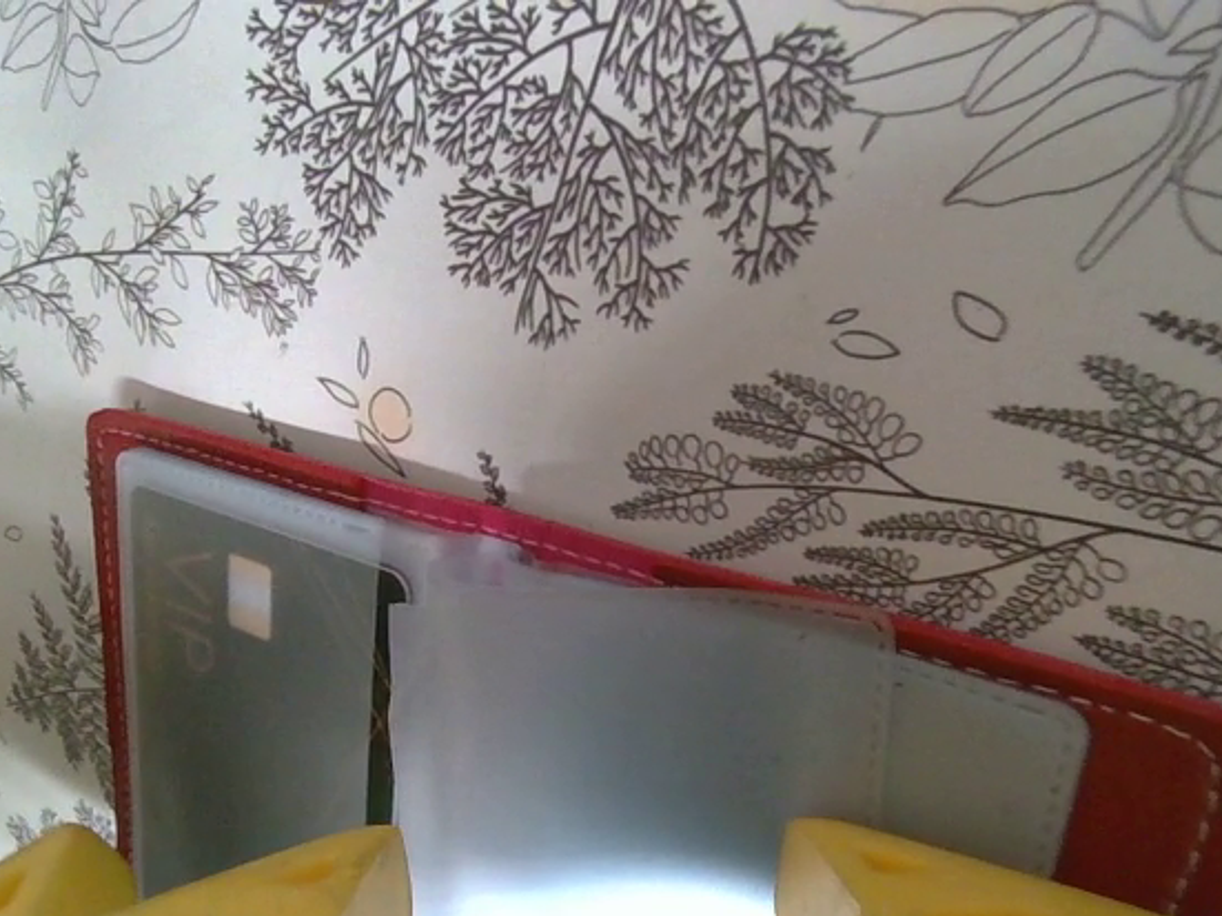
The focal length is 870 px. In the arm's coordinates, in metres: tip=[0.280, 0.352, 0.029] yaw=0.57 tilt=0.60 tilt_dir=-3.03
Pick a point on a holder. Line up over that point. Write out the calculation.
Holder: at (1180, 777)
Going straight down, the gripper lands at: (639, 822)
Error right in the picture ≈ 0.052 m
Error up in the picture ≈ 0.016 m
Picture right, in the arm's axes = (cos(yaw), sin(yaw)) = (cos(0.57), sin(0.57)) = (0.842, 0.540)
Picture up, in the arm's axes = (-sin(yaw), cos(yaw)) = (-0.540, 0.842)
Move = error right × picture right + error up × picture up = 0.052 × (0.842, 0.540) + 0.016 × (-0.540, 0.842) = (0.035, 0.042) m
Goal = tip + move = (0.280, 0.352) + (0.035, 0.042) = (0.315, 0.394) m
Distance to move = √(0.035² + 0.042²) = 0.055 m
Lined up before the move (within 0.02 m)? 0.055 ≥ 0.02, so no
